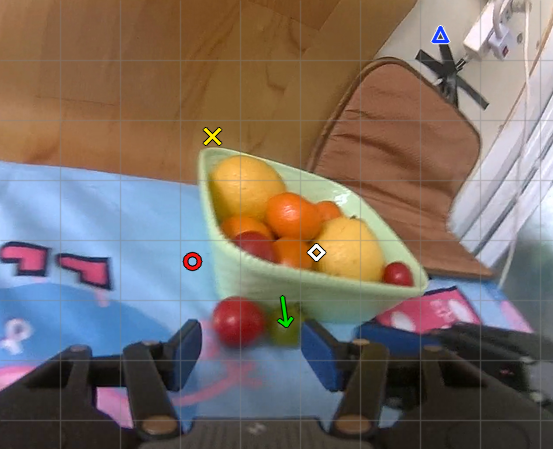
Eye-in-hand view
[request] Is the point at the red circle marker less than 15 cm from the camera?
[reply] No
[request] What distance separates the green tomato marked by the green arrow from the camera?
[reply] 18.4 cm
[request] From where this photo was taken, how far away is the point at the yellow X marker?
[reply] 36.3 cm
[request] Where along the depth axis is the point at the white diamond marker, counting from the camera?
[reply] 22.8 cm
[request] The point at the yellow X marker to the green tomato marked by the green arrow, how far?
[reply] 25.2 cm
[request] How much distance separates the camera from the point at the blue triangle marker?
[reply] 37.2 cm
